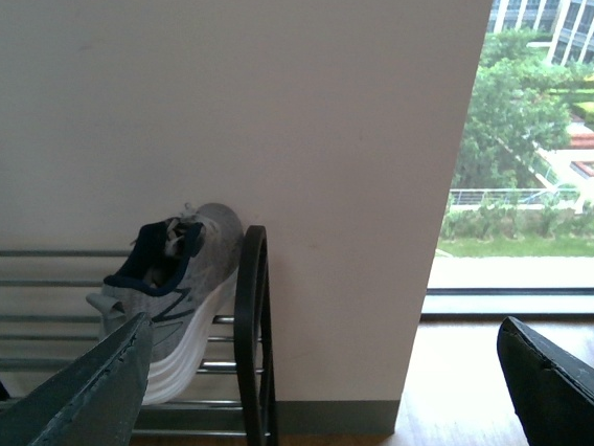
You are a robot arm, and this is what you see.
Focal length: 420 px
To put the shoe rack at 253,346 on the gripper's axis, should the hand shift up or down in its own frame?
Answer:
down
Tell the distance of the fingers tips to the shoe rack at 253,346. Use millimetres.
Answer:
322
